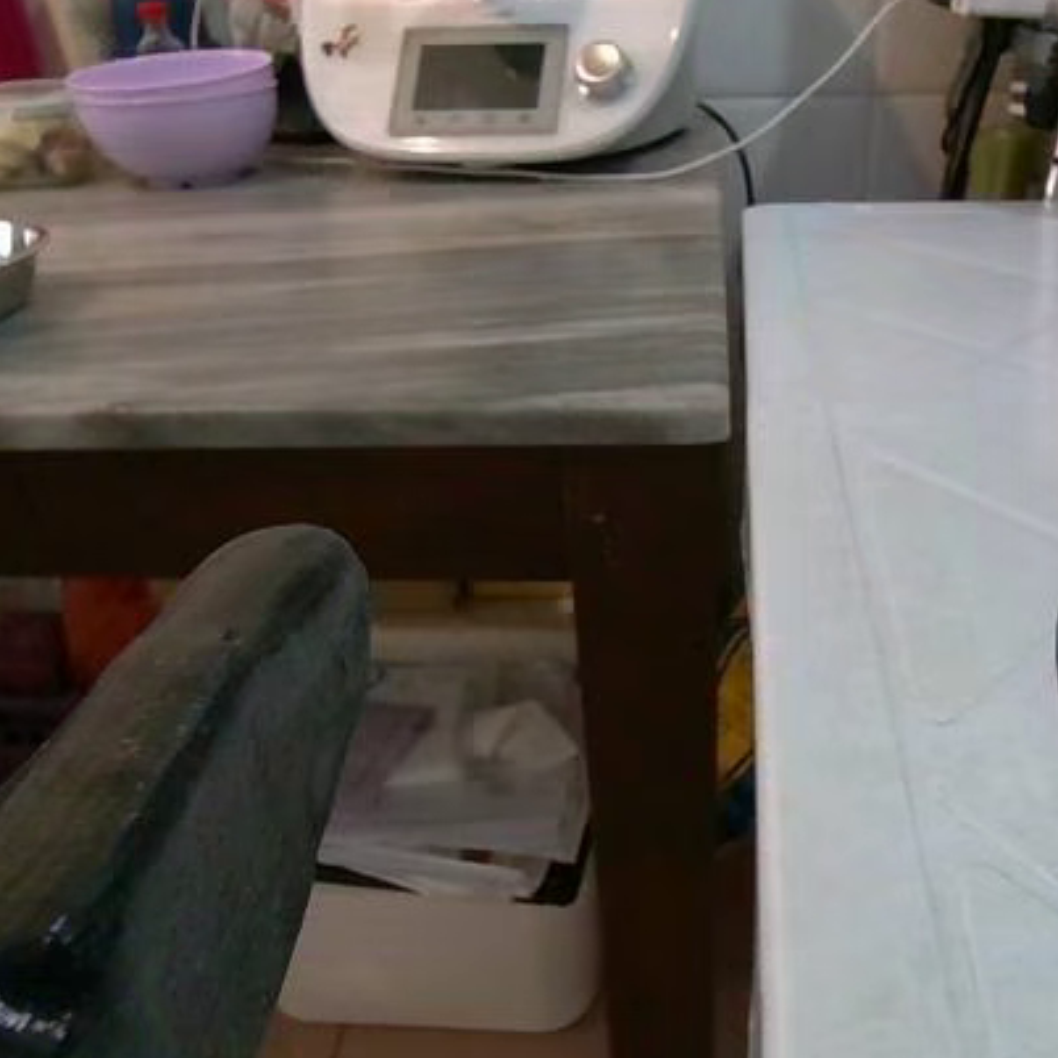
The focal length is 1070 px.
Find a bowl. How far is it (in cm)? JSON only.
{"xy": [203, 140], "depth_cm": 75.1}
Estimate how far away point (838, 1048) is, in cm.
15.8
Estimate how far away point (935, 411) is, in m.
0.377
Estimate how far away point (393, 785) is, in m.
0.860
